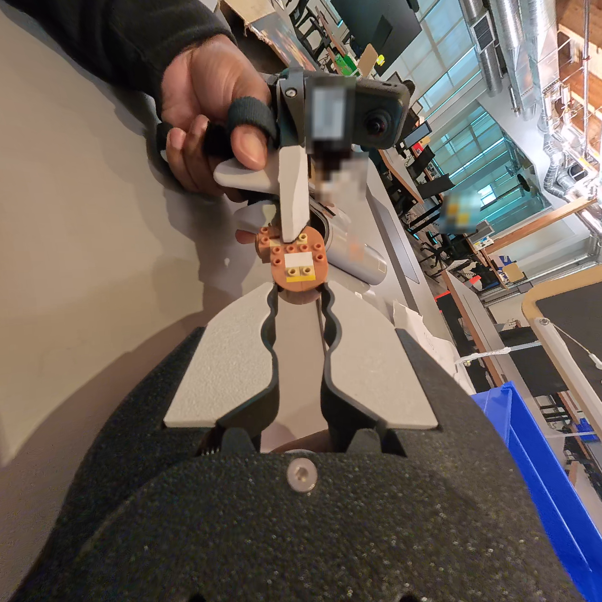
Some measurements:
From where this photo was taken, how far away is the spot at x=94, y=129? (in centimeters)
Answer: 18.8 cm
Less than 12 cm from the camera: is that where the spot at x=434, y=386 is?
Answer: Yes
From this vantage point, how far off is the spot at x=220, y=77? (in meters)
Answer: 0.174 m
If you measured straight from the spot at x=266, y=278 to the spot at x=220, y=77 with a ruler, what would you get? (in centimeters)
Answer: 15.2 cm
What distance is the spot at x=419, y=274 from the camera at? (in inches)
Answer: 25.1 in
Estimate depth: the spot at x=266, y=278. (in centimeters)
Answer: 24.5 cm
